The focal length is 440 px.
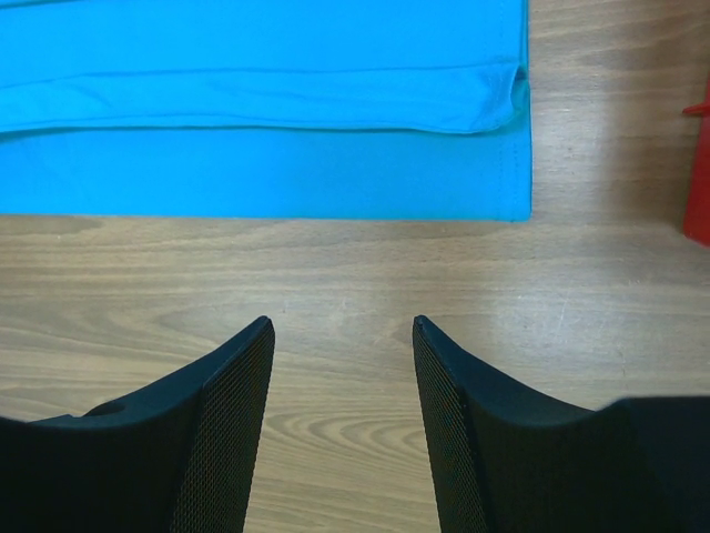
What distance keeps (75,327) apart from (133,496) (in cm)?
29.6

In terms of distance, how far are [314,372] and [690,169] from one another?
224 mm

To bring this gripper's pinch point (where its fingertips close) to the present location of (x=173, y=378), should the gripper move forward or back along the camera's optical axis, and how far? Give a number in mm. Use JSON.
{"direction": "back", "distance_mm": 55}

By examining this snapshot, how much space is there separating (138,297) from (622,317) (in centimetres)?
28.9

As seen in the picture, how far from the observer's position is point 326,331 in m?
0.262

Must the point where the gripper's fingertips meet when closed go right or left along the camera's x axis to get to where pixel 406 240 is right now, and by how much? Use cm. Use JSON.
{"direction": "right", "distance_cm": 3.3}

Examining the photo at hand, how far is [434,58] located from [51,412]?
0.364m

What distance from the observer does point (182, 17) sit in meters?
0.236

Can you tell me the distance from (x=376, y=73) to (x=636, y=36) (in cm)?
11.9

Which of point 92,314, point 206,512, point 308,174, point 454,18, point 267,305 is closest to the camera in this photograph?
point 206,512

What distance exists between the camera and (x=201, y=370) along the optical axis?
9.8cm

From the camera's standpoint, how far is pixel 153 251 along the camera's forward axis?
10.87 inches

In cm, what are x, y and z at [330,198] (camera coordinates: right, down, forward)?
(-1.6, -3.9, 24.1)

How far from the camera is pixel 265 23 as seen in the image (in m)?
0.227

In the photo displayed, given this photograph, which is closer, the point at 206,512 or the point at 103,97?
the point at 206,512

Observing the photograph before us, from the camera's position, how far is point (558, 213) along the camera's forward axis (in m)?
0.219

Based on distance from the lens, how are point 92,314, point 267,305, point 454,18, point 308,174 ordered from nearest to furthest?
point 454,18
point 308,174
point 267,305
point 92,314

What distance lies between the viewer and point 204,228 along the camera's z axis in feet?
0.867

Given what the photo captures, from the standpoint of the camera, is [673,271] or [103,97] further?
[103,97]

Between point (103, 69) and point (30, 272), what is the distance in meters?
0.153

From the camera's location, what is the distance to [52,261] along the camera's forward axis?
0.296 m

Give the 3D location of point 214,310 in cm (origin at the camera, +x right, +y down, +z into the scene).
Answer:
(-9.1, 2.6, 27.6)

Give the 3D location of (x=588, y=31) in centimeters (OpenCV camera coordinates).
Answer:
(10.6, -10.9, 19.9)

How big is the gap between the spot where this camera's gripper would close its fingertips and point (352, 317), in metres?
0.107

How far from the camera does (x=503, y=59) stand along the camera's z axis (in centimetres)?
20.6

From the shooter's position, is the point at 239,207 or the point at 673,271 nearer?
the point at 673,271

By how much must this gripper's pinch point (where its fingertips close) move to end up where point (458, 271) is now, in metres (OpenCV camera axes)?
(0.061, -0.018, 0.087)
